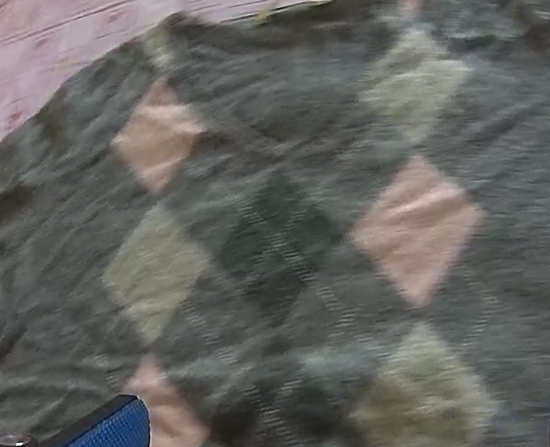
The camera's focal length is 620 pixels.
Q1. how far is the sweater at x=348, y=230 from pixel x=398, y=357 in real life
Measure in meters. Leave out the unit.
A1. 0.077

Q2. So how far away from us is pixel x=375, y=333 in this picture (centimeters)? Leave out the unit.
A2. 30.4

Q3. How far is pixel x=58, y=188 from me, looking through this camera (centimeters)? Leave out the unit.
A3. 41.6

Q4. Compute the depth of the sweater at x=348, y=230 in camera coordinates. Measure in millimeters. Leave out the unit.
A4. 334

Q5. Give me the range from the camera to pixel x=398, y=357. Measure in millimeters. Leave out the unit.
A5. 291

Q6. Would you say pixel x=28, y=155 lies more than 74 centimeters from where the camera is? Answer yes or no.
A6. No.

